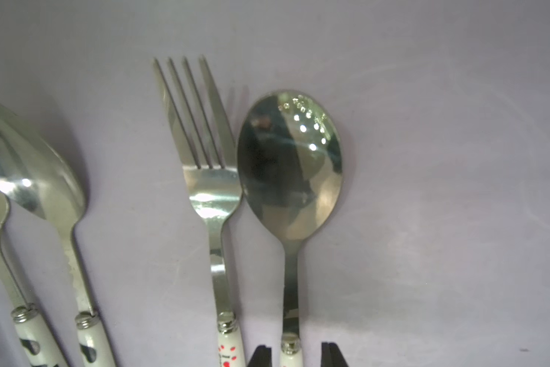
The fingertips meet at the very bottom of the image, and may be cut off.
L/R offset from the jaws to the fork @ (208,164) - 3.4 cm to the left.
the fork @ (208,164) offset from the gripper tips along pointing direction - 3.2 cm.
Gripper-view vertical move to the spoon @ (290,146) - Up.
